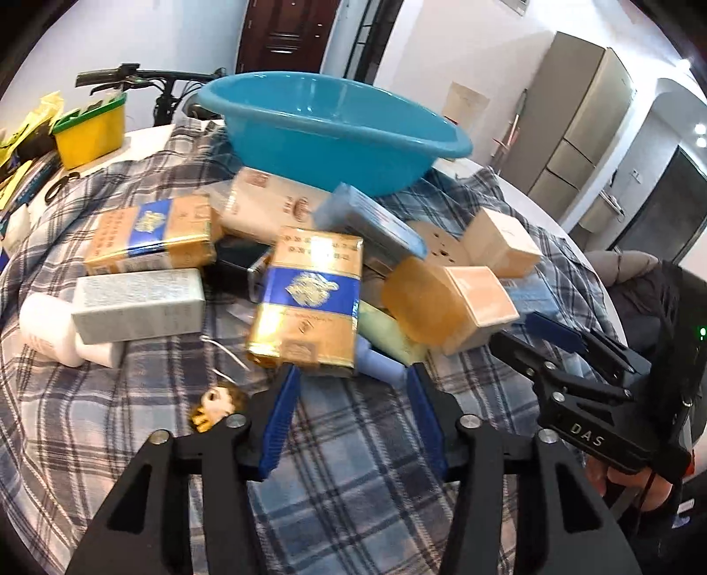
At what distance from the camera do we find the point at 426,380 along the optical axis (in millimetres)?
99

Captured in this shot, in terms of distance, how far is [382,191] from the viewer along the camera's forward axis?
282 mm

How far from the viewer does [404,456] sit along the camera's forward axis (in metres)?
0.14

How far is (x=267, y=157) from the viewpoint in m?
0.23

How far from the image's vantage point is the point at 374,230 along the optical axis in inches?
6.91

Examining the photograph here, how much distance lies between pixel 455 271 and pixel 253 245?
0.14 m

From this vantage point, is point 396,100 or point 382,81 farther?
point 382,81

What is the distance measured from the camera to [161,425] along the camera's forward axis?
0.10 m

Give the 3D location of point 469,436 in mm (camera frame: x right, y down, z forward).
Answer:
(34, 40, 67)

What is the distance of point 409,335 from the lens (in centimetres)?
18.0

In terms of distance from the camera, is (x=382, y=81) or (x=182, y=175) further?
(x=382, y=81)

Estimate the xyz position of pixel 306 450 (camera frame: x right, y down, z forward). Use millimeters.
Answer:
(-25, 82, 130)

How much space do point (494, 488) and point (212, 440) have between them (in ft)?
0.25

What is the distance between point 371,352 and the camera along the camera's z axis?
6.27 inches

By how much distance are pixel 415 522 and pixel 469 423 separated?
0.324ft

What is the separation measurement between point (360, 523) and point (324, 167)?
26.7cm

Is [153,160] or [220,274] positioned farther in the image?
[153,160]

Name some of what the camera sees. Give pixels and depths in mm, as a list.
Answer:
- grey-green carton (136, 304): 106 mm
- gold-and-blue packet (305, 296): 142 mm
- amber soap case (420, 304): 179 mm
- small gold trinket (212, 403): 116 mm
